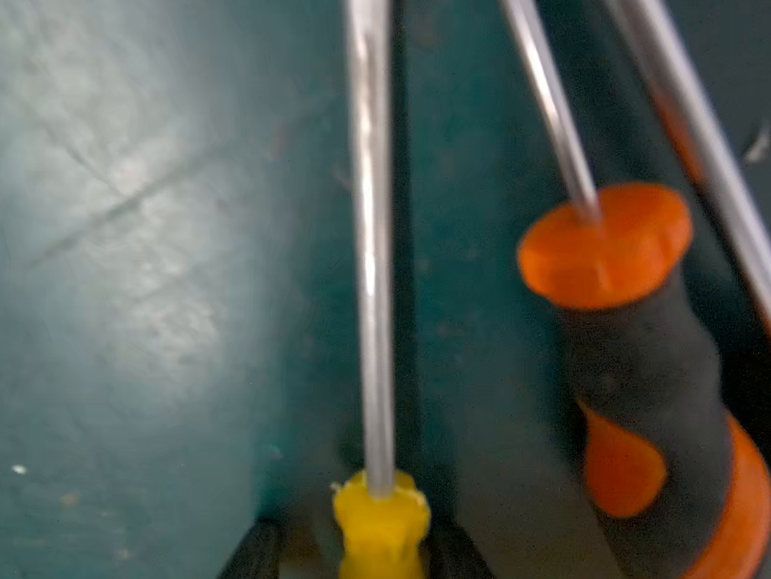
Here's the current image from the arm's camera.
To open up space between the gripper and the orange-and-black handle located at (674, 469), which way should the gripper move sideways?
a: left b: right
a
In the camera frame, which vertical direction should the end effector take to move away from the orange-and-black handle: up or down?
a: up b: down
b
